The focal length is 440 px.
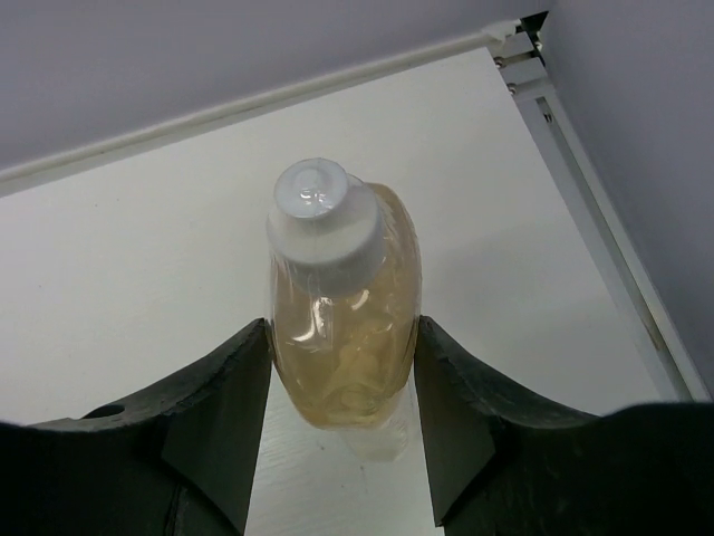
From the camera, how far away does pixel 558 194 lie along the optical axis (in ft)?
1.095

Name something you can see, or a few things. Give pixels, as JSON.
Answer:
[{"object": "white cap", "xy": [326, 221]}]

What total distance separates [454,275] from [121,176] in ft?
0.912

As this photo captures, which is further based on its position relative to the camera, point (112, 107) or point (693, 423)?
point (112, 107)

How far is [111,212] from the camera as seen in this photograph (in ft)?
1.142

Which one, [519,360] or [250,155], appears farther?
[250,155]

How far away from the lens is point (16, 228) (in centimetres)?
34.9

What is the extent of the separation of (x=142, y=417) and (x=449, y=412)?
0.197 ft

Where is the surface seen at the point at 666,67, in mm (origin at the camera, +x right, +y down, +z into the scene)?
(200, -133, 284)

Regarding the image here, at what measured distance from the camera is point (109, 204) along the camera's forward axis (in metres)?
0.350

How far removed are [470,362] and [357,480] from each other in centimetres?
21.4

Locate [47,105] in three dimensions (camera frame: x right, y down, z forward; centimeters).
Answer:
(-23.3, -12.4, 32.6)

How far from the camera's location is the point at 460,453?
0.277 ft

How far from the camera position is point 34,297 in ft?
1.084

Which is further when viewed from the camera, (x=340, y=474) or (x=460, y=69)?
(x=460, y=69)

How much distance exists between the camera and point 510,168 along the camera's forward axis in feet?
1.121

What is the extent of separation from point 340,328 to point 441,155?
0.266 metres

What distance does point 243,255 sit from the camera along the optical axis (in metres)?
0.331
